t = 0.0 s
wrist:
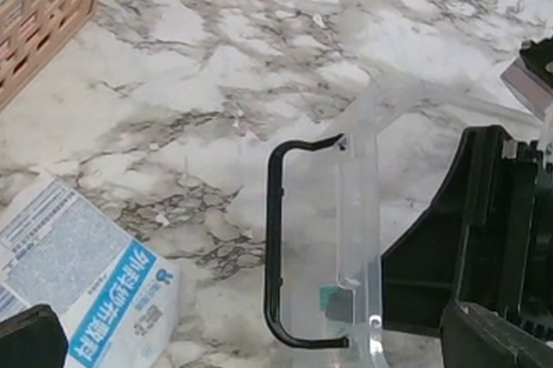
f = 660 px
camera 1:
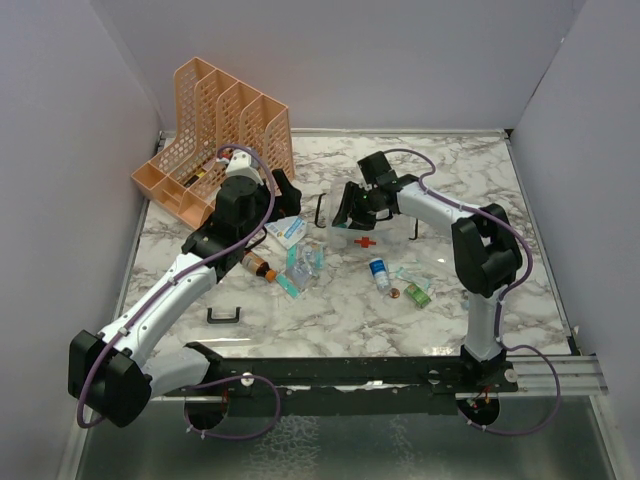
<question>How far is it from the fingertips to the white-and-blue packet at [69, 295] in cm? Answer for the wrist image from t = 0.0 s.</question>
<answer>21.7 cm.</answer>
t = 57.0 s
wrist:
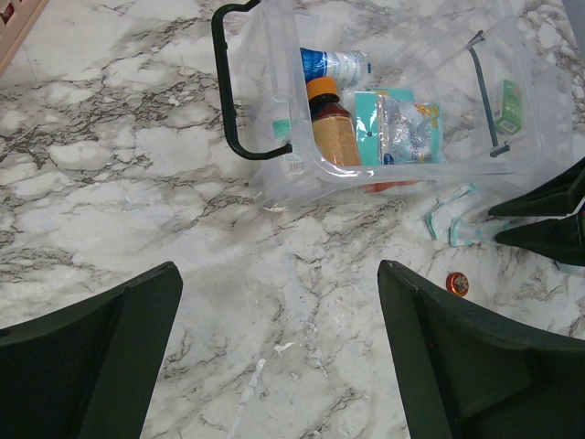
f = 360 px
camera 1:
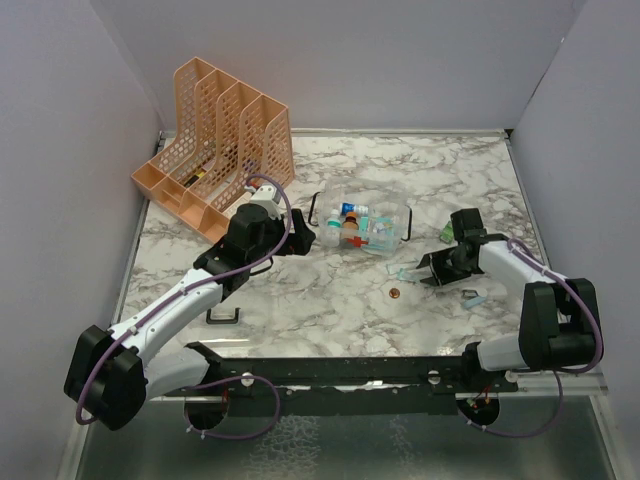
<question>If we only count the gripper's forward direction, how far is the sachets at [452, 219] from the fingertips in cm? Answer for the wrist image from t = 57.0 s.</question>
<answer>17.3 cm.</answer>
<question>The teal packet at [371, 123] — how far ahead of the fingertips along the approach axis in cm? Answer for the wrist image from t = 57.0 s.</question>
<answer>19.8 cm.</answer>
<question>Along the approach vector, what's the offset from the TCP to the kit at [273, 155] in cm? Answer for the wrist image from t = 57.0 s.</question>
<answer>9.9 cm.</answer>
